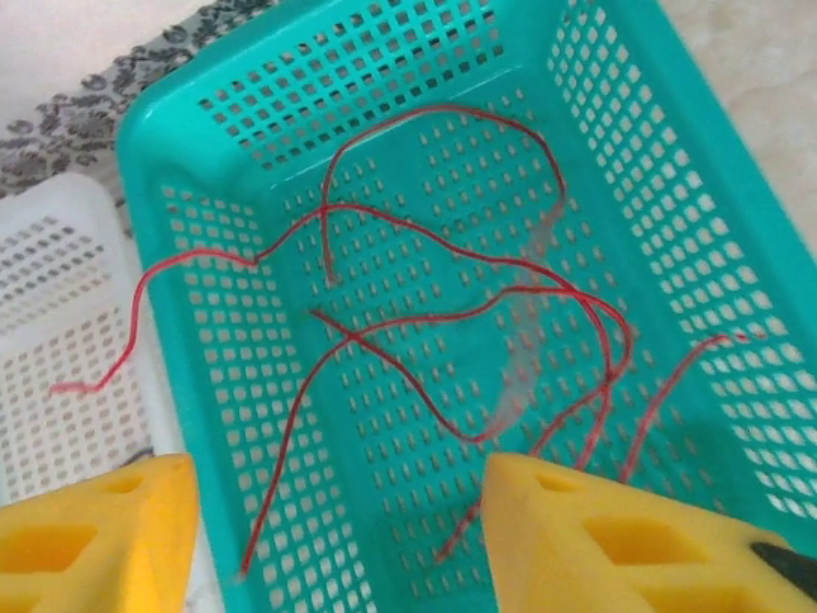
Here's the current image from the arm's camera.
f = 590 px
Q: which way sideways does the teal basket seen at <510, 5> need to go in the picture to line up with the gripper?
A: Left
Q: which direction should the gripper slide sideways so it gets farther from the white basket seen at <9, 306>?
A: Right
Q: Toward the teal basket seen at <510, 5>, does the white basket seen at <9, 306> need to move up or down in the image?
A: Up
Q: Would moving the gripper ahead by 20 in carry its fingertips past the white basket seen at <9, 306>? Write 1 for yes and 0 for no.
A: 1
